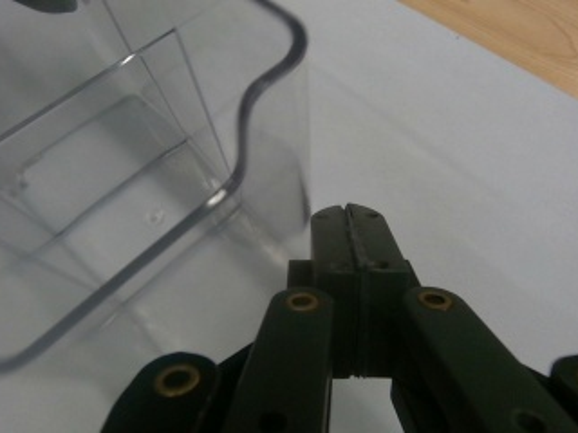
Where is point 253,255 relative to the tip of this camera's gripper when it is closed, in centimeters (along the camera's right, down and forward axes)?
(-2.7, 0.8, 3.0)

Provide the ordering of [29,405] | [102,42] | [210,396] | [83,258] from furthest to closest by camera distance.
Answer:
[102,42], [83,258], [29,405], [210,396]

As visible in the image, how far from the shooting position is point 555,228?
14.2cm

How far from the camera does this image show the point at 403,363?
0.072m

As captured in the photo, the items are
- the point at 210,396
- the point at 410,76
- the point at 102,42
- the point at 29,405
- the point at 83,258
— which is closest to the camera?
the point at 210,396

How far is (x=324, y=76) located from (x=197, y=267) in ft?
0.345

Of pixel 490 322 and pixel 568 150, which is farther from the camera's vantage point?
pixel 568 150

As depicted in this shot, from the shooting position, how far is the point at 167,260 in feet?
0.488

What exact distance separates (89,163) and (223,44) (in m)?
0.086

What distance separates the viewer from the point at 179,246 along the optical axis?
151 millimetres

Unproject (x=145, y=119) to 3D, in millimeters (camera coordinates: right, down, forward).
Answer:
(-64, -43, 179)

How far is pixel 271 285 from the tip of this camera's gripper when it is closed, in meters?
0.036

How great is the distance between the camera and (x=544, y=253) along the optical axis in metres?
0.139

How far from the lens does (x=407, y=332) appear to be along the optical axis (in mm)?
67

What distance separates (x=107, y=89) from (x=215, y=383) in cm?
17.3

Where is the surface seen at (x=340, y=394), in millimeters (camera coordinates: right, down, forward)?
(16, 56, 122)

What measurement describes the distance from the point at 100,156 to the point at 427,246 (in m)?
0.140

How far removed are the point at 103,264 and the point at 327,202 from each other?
0.087 m

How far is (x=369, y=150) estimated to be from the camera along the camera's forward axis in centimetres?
16.4

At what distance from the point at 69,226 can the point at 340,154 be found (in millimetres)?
110

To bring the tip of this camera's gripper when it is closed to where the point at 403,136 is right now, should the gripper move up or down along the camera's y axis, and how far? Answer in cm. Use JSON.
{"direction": "up", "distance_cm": 4.1}

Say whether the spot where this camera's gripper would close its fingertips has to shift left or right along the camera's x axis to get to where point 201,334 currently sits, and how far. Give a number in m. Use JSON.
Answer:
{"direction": "left", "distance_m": 0.044}

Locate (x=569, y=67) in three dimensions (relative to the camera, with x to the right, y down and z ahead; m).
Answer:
(0.151, -0.080, 0.201)

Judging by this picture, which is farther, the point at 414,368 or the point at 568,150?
the point at 568,150

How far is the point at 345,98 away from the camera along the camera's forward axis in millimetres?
177

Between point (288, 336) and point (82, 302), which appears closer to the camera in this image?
point (288, 336)

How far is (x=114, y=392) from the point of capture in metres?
0.129
